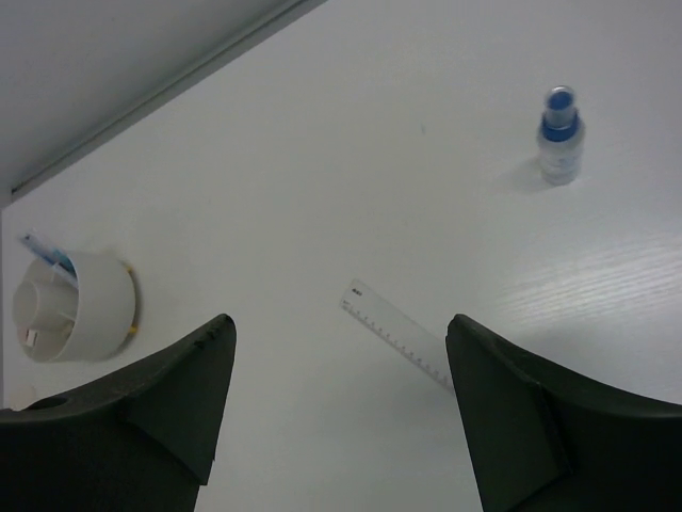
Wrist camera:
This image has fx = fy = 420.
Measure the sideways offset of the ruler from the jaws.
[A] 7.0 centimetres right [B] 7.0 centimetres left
A
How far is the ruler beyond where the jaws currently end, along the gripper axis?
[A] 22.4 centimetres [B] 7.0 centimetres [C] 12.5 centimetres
C
